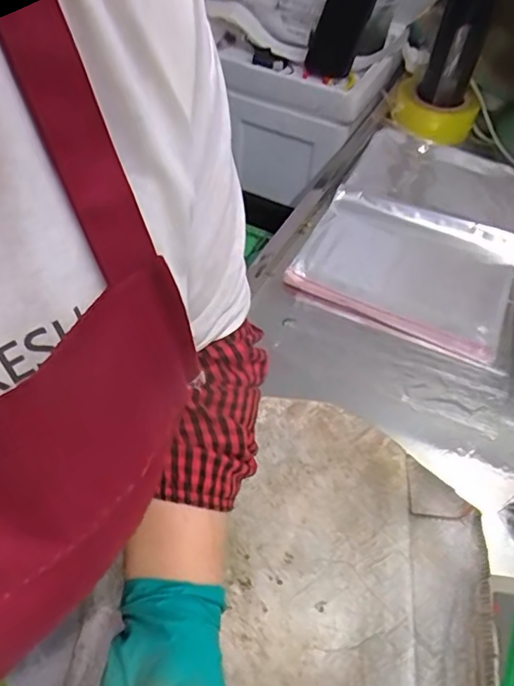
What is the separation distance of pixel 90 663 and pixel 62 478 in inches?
8.81

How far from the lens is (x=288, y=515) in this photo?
467mm

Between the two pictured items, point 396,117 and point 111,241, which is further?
point 396,117

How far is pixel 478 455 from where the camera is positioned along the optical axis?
1.693 ft

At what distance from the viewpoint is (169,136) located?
234mm

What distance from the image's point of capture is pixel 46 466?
21.9 centimetres

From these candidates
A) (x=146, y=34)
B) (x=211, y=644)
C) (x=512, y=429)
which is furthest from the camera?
(x=512, y=429)

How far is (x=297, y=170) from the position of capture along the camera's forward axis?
978 millimetres

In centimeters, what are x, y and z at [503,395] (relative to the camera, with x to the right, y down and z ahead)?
(25.2, 5.4, 56.2)

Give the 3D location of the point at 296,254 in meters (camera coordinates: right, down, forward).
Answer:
(0.047, -0.107, 0.667)

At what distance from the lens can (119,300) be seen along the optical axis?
23.6 cm

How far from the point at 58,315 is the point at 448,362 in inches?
18.05

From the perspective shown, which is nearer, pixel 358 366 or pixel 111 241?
pixel 111 241

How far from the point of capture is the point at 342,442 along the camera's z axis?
50.9 cm

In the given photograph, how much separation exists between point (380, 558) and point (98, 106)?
387mm

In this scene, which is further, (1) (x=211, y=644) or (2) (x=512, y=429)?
(2) (x=512, y=429)

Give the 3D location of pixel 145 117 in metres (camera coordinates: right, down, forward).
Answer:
(-0.045, -0.090, 0.223)

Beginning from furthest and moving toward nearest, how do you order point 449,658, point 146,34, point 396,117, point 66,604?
point 396,117, point 449,658, point 66,604, point 146,34

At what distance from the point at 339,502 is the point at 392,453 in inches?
2.70

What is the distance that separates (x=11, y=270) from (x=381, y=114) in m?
0.784

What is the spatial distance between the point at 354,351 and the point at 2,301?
43.3 centimetres

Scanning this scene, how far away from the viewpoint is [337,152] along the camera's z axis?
35.78 inches

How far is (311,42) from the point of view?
36.65 inches
